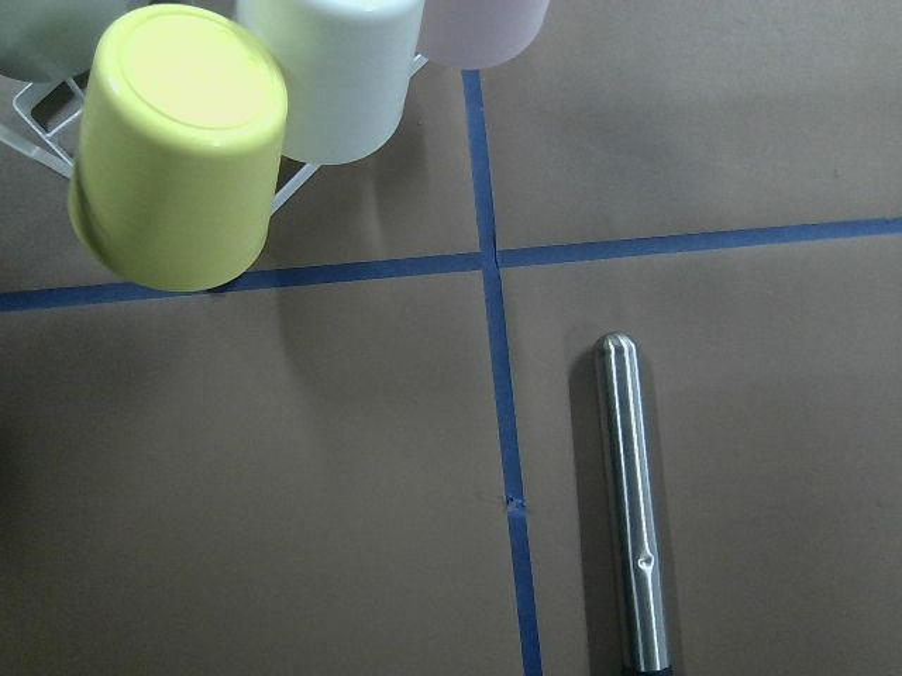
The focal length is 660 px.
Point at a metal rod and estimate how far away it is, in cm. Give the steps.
Position in the image: (632, 509)
Edges: (616, 507), (652, 503)
Span in the image = √((652 − 616)² + (507 − 503)²) = 36 px
Physical span ≈ 1.9 cm
Depth = focal length × physical span ÷ span in the image = 660 × 1.9 ÷ 36 = 34.8 cm
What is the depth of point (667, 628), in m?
0.35
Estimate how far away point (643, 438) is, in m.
0.35
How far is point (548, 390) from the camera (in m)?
0.36
